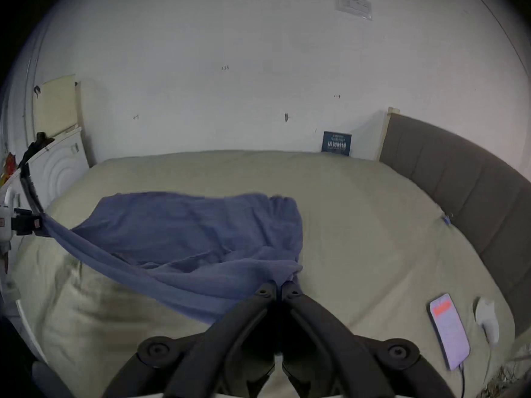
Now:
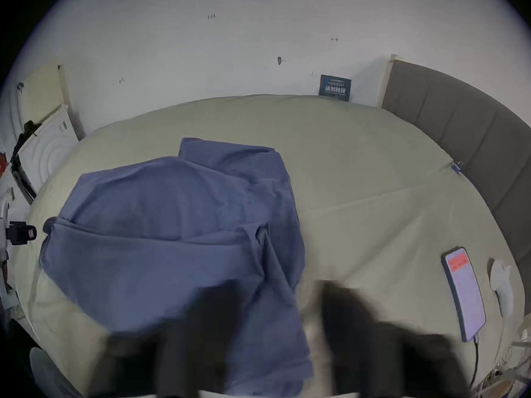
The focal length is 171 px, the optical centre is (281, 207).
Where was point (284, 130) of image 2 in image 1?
[293, 196]
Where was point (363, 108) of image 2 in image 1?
[362, 164]
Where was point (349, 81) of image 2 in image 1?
[349, 136]
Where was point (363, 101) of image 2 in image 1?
[362, 155]
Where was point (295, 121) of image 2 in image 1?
[302, 185]
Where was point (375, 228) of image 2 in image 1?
[371, 288]
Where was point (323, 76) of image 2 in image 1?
[325, 133]
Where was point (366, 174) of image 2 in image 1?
[365, 239]
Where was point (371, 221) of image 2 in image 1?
[368, 282]
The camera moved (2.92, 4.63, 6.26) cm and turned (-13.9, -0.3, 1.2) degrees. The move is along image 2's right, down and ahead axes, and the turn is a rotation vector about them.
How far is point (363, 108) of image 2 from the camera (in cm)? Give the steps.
Same point in image 1: (362, 164)
Lens distortion: too large to triangulate
Depth ≈ 66.0 cm
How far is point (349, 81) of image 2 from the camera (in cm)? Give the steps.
Same point in image 1: (349, 136)
Lens distortion: too large to triangulate
Depth ≈ 72.9 cm
